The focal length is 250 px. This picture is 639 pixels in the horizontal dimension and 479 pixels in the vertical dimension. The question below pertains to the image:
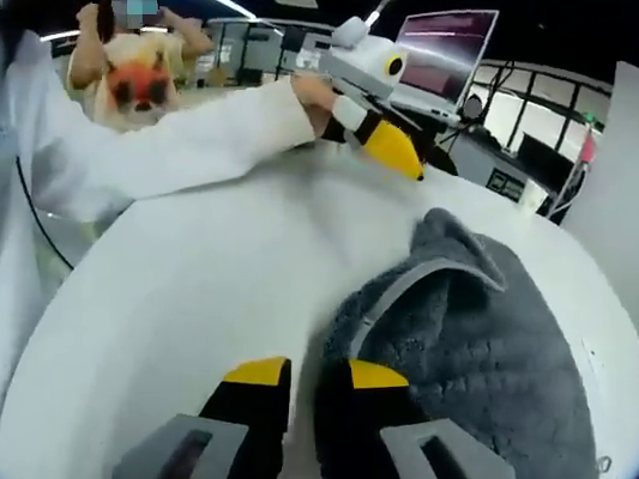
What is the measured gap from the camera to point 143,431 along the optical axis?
0.072 m

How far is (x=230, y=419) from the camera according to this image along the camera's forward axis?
60 mm

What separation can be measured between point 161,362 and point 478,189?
646 mm

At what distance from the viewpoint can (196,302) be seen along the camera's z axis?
143 mm

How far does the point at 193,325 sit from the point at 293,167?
0.835 ft

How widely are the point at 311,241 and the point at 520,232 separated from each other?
0.436m

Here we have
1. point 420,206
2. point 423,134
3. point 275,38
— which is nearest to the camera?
point 423,134

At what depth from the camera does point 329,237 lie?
22.5 cm

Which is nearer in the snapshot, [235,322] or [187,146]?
[235,322]

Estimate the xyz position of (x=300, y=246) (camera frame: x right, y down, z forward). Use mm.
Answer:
(-16, 5, 207)

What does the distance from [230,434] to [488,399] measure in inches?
6.38

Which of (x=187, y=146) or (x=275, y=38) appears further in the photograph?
(x=275, y=38)

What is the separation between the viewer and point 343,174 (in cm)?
34.9

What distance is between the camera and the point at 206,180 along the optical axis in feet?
0.795

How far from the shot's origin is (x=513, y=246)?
322 millimetres

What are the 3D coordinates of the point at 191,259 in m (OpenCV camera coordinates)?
(-0.094, 0.014, 0.169)

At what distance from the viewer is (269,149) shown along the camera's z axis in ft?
0.823

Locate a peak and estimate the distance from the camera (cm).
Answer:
(450, 240), 23.3 cm
